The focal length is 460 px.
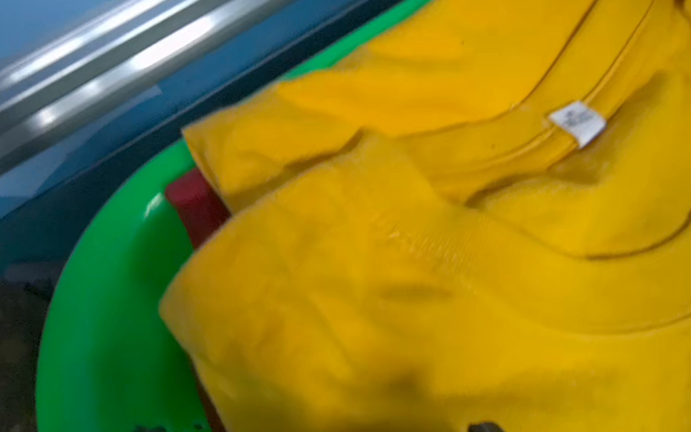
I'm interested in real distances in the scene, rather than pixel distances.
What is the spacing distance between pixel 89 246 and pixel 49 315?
0.020m

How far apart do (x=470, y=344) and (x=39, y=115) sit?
20.1 centimetres

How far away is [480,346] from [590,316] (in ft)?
0.120

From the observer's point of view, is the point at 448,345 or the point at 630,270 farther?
the point at 630,270

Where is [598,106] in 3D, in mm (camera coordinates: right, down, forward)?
(90, -37, 166)

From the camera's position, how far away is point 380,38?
0.157 m

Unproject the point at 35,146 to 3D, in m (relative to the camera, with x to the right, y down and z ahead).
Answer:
(-0.146, -0.031, 0.203)

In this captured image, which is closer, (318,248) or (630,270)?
(318,248)

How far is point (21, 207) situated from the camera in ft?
0.851

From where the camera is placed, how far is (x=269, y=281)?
0.387ft

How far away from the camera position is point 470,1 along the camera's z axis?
0.164m

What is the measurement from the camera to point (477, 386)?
124 mm

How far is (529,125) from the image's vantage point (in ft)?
0.541

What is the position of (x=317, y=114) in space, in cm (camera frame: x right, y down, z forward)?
(-1.0, -3.2, 14.8)

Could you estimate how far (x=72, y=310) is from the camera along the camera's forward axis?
0.426 feet

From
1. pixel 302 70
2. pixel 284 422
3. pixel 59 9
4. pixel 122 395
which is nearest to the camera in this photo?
pixel 284 422

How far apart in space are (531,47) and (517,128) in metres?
0.032

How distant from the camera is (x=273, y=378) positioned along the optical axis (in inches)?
4.45

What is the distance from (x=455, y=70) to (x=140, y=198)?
0.117 metres

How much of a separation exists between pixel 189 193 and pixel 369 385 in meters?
0.076

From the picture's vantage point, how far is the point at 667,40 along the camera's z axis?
0.169 m

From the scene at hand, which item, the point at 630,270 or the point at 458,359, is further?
the point at 630,270

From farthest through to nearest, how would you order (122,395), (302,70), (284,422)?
(302,70) > (122,395) > (284,422)
